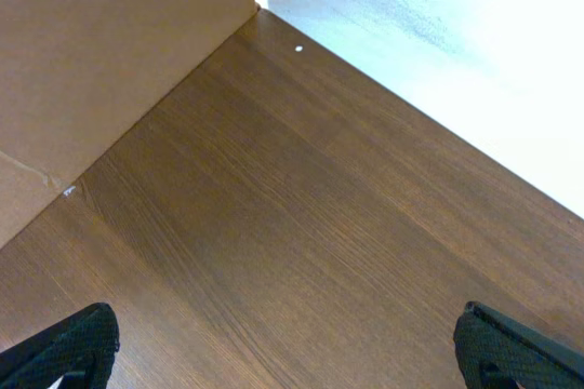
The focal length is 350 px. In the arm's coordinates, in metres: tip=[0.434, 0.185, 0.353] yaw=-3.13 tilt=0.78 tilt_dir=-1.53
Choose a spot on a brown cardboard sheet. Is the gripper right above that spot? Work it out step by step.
Brown cardboard sheet: pixel (62, 66)
Going straight down, the gripper lands at: (298, 315)
Offset right in the picture ≈ -0.267 m
Offset up in the picture ≈ 0.264 m
Picture right, in the arm's axes = (cos(yaw), sin(yaw)) = (cos(-3.13), sin(-3.13)) = (-1.000, -0.012)
Picture up, in the arm's axes = (-sin(yaw), cos(yaw)) = (0.012, -1.000)
Move = offset right · picture right + offset up · picture up = -0.267 · (-1.000, -0.012) + 0.264 · (0.012, -1.000) = (0.270, -0.261) m
New position = tip + move = (0.434, 0.185) + (0.270, -0.261) = (0.704, -0.076) m
Length of the move = √(0.270² + (-0.261)²) = 0.376 m
Lined up (within 0.02 m)? 0.376 ≥ 0.02, so no
